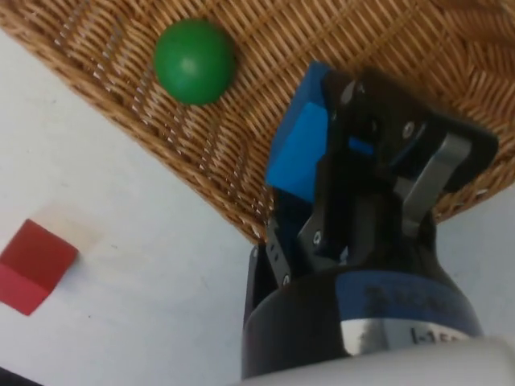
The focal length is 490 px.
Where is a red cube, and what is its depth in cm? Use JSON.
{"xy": [36, 257], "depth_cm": 40.0}
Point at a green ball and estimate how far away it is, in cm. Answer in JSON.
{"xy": [194, 56], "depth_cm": 24.8}
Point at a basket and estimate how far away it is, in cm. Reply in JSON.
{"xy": [449, 48], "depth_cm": 27.0}
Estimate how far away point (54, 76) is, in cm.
32.6
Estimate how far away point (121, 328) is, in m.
0.500
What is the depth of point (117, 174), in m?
0.372
